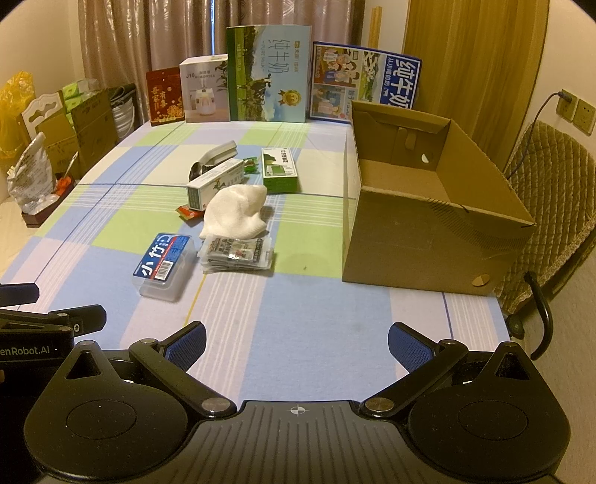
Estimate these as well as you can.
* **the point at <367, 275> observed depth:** 0.320 metres.
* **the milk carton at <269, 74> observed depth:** 0.591 metres.
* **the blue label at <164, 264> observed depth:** 0.298 metres.
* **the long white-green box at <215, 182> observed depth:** 0.404 metres.
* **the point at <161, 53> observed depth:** 1.199 metres.
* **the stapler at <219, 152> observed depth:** 0.460 metres.
